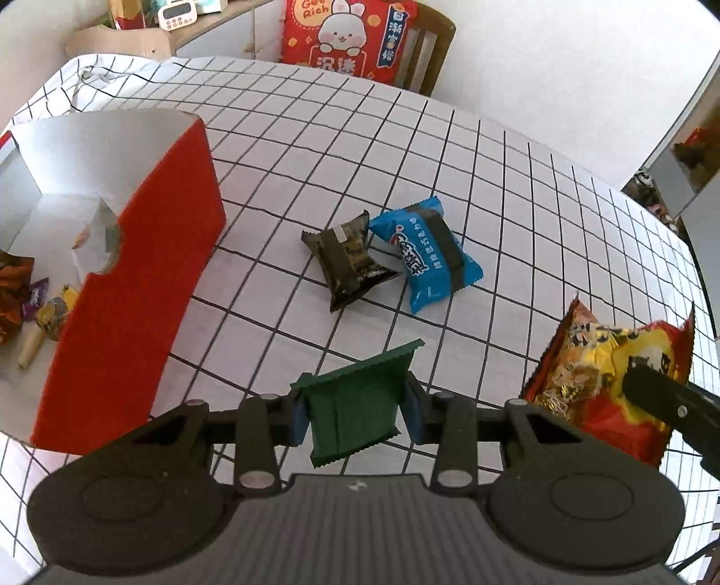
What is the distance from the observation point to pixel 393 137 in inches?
13.62

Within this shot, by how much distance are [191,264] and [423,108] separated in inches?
13.61

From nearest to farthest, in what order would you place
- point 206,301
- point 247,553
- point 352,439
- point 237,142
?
1. point 247,553
2. point 352,439
3. point 206,301
4. point 237,142

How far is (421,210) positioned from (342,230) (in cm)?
6.5

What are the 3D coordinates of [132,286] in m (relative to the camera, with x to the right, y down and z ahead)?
(-0.123, -0.007, 0.155)

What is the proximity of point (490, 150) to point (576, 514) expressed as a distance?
412mm

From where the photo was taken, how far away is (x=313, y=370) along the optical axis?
0.731ft

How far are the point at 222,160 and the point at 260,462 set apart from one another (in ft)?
1.040

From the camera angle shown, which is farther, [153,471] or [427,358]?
[427,358]

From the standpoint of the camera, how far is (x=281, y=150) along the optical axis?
316 mm

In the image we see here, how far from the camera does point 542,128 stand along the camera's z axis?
0.888m

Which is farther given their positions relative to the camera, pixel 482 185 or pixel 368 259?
pixel 482 185

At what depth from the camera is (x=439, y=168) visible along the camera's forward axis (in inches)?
13.05

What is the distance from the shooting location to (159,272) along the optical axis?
18.1 cm

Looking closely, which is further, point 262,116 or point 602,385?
point 262,116

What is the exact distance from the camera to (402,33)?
70.3cm

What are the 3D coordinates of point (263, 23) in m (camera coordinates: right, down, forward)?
(-0.235, -0.695, 0.611)

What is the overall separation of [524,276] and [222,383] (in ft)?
0.876

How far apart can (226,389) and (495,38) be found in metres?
1.065

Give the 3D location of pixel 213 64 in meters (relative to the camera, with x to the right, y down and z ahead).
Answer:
(-0.227, -0.372, 0.400)

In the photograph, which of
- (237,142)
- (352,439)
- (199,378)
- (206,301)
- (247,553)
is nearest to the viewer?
(247,553)

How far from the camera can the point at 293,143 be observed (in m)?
0.322

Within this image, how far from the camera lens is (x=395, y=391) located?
0.412ft
